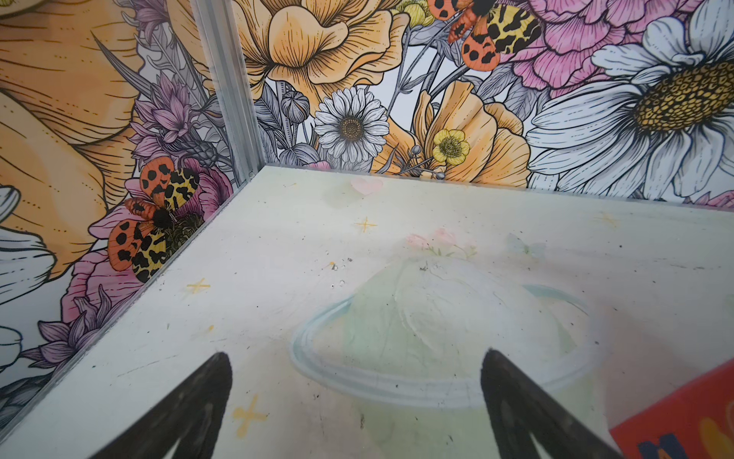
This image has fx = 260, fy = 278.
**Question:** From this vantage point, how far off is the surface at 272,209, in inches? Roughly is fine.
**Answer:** Around 14 in.

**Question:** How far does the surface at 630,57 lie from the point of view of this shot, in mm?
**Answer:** Around 321 mm.

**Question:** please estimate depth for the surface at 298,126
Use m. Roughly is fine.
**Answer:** Around 0.46 m.

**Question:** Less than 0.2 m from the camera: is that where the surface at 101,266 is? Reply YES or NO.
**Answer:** NO.

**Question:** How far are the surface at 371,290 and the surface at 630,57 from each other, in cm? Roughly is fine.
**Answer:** Around 42 cm.

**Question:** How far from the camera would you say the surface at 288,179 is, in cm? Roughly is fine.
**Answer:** Around 43 cm.

